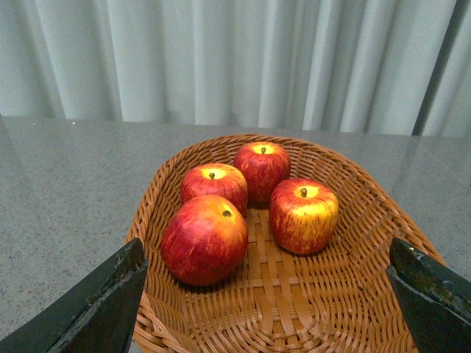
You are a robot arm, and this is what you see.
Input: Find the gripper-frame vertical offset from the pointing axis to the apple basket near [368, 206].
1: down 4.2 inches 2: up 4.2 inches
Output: 1
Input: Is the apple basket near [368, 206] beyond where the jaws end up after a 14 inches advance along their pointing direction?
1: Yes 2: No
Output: 2
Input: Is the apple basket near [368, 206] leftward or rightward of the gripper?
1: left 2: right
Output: 2
